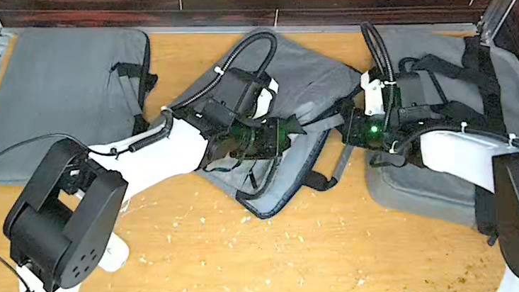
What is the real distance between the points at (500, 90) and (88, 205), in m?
0.873
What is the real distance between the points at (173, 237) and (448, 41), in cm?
70.8
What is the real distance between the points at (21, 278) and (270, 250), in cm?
47.0
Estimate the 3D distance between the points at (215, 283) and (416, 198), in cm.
37.2
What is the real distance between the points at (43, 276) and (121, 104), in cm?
56.2
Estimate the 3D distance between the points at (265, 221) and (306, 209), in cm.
8.3
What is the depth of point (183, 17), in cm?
120.6
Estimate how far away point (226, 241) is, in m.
0.900
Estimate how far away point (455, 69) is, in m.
1.070
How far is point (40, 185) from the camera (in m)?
0.532
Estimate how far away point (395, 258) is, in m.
0.887
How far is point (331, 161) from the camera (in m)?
0.992
